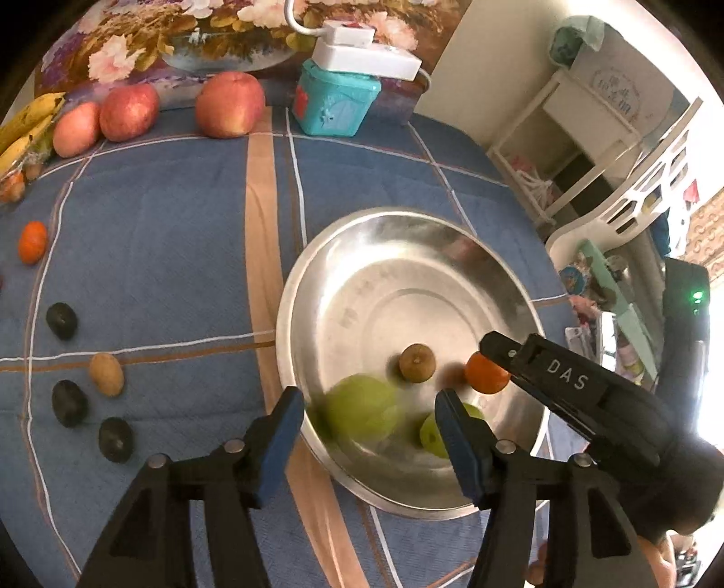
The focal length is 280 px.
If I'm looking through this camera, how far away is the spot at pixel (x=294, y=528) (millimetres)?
124
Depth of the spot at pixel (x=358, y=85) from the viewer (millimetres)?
214
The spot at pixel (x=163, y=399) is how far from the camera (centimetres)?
12
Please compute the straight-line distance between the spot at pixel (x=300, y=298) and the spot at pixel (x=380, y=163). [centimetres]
21
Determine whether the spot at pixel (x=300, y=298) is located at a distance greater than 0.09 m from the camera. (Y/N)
Y
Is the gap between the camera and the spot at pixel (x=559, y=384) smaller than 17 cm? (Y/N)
Y
